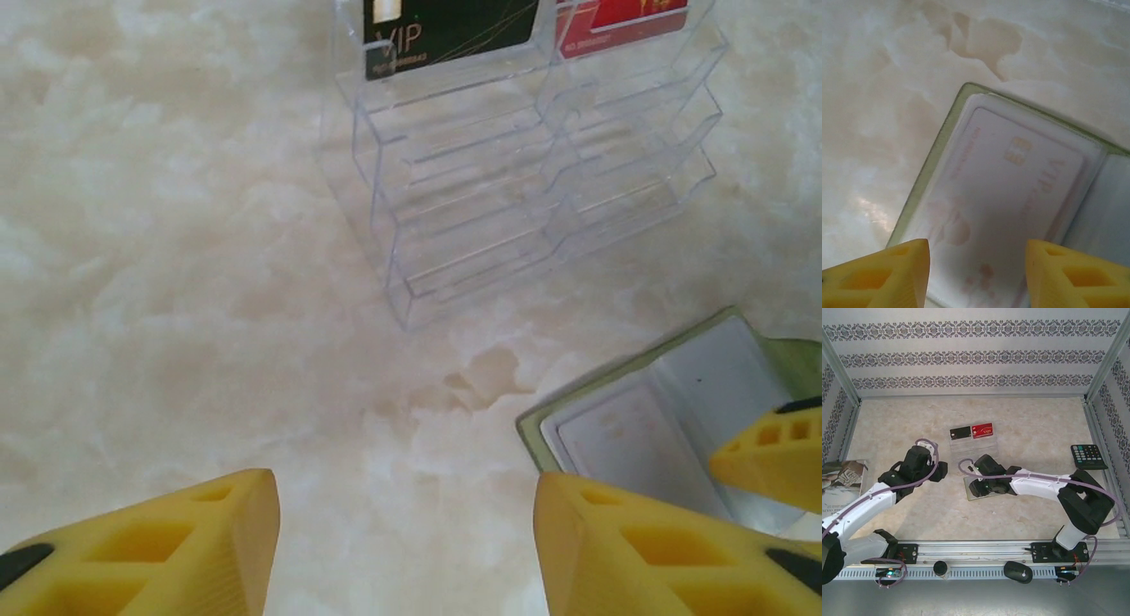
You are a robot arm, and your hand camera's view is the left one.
- TCP correction for the black card seen at column 447, row 26: right by 1.6 centimetres and up by 8.7 centimetres
- tool tip to the black card seen at column 447, row 26 along axis: 16.3 centimetres
